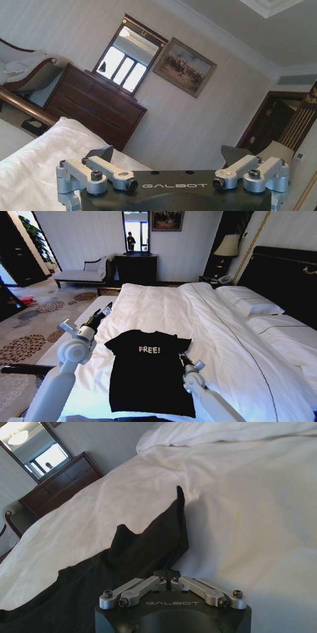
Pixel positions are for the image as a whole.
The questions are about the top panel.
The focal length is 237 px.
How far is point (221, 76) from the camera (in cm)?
361.9
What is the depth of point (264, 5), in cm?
260.2
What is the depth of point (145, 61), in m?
3.461
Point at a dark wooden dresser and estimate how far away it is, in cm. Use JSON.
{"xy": [95, 107], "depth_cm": 299.0}
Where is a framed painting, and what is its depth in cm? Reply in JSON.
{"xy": [185, 66], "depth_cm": 354.3}
